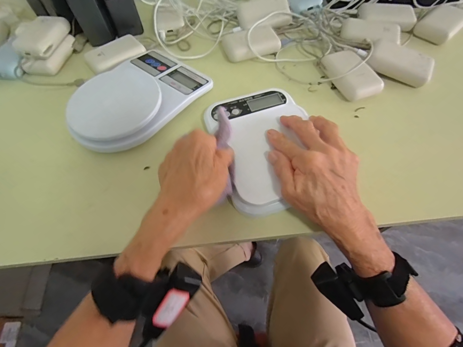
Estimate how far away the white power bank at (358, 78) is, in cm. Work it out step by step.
Edges: (330, 53), (369, 96)
True size ≈ 9.9 cm
Apparent size = sqrt((369 - 330)^2 + (96 - 53)^2) = 58 px
Focal length ≈ 250 px
Distance = focal length * true size / apparent size = 250 * 9.9 / 58 = 42.7 cm
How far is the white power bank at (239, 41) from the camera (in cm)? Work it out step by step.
Edges: (223, 50), (278, 37)
True size ≈ 10.9 cm
Apparent size = sqrt((278 - 223)^2 + (50 - 37)^2) = 57 px
Distance = focal length * true size / apparent size = 250 * 10.9 / 57 = 47.8 cm
